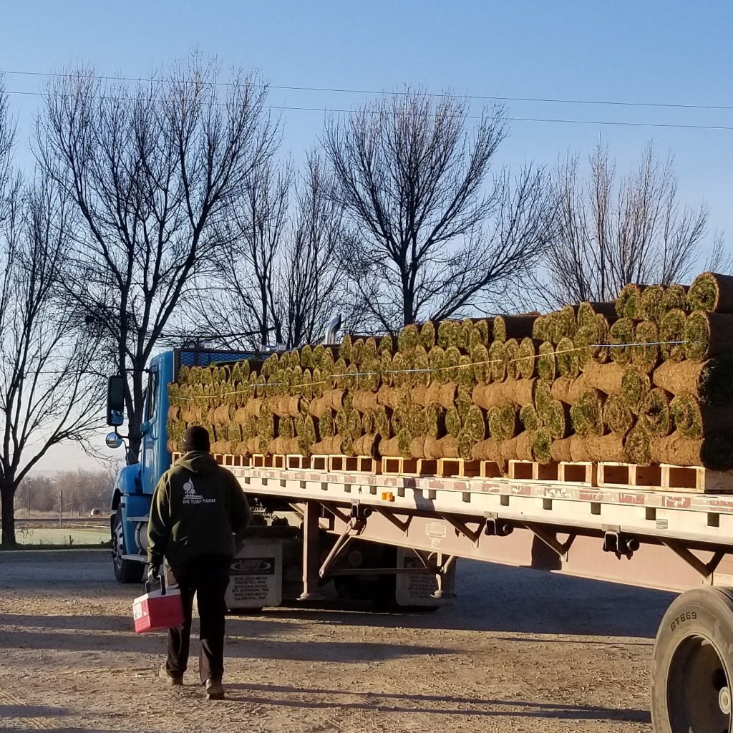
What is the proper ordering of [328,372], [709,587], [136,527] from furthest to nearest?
[136,527] > [328,372] > [709,587]

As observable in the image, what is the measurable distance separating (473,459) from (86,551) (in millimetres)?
17247

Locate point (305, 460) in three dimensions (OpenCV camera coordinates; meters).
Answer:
(-0.55, 0.84, 9.89)

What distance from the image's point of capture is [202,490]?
7594 mm

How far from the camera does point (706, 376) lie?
16.6 ft

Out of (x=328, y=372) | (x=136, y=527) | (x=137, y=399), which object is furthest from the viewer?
(x=137, y=399)

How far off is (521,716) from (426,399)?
2.18 m

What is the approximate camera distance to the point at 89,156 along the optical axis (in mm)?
23906

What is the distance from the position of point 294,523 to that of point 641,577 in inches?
251

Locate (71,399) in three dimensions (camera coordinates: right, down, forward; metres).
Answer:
(-7.30, 0.82, 27.27)

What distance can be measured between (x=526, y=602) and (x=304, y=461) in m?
5.05

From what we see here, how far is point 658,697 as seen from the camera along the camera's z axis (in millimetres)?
5395

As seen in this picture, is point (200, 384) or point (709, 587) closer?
point (709, 587)

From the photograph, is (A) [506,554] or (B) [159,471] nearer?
(A) [506,554]

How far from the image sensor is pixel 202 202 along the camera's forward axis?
78.9ft

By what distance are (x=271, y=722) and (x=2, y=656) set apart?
139 inches

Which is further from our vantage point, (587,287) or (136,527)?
(587,287)

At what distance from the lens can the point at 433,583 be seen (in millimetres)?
11906

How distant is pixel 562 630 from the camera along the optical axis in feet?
37.6

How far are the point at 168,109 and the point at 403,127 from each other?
516 cm

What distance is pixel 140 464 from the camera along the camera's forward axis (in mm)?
14688

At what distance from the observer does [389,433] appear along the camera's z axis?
8.18 m

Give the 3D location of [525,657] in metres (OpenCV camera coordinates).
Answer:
(1.38, 2.54, 9.62)
